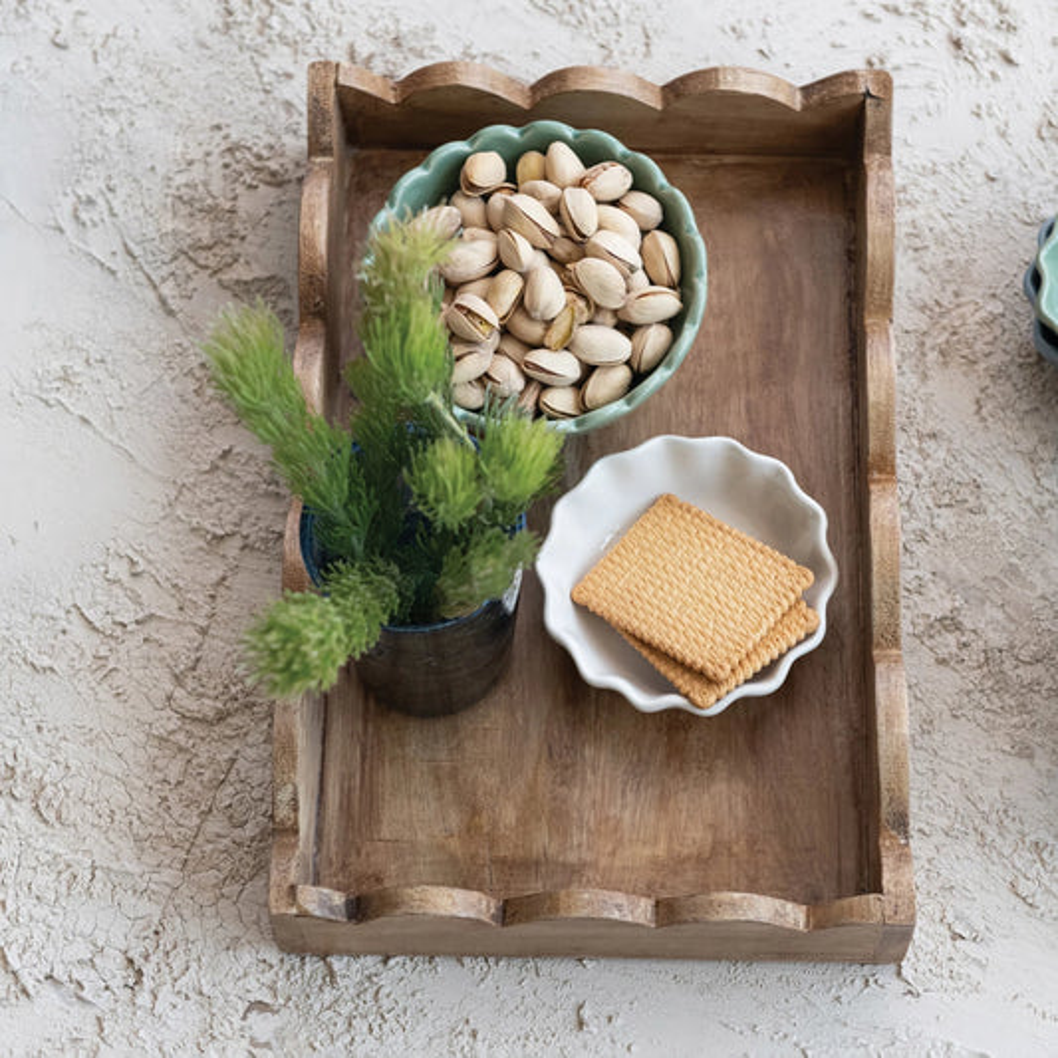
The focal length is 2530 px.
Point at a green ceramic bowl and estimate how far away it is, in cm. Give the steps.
Position in the image: (590, 153)
Edges: (455, 141), (693, 332)
Size in the image = √((693 - 455)² + (332 - 141)²) = 305 px
Real size ≈ 12.3 cm
Distance from the camera = focal length × real size / size in the image = 2530 × 12.3 / 305 = 102.0 cm
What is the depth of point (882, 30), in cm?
113.1
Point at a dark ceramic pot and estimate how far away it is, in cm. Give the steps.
Position in the image: (433, 650)
Edges: (308, 574), (499, 675)
Size in the image = √((499 - 308)² + (675 - 574)²) = 216 px
Real size ≈ 8.1 cm
Distance from the camera = focal length × real size / size in the image = 2530 × 8.1 / 216 = 94.9 cm
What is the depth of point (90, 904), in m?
1.007
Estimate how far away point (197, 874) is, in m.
1.008
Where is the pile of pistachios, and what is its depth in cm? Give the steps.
Position in the image: (554, 282)
Edges: (542, 153), (568, 417)
Size in the image = √((568 - 542)² + (417 - 153)²) = 265 px
Real size ≈ 10.5 cm
Distance from the camera = focal length × real size / size in the image = 2530 × 10.5 / 265 = 100.2 cm
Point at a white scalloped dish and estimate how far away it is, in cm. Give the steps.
Position in the image: (624, 503)
Edges: (548, 626), (794, 483)
Size in the image = √((794 - 548)² + (626 - 483)²) = 285 px
Real size ≈ 11.4 cm
Distance from the camera = focal length × real size / size in the image = 2530 × 11.4 / 285 = 101.2 cm
